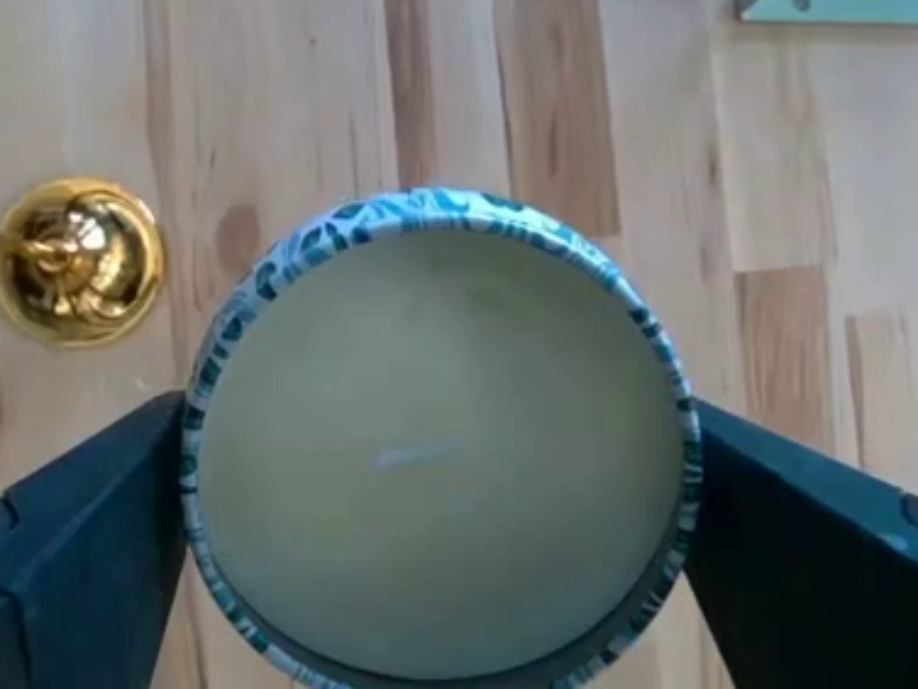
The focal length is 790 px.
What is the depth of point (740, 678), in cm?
8.6
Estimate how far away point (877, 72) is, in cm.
32.7
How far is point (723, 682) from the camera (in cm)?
31.2
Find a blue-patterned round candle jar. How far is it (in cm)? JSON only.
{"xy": [443, 436], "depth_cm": 9.4}
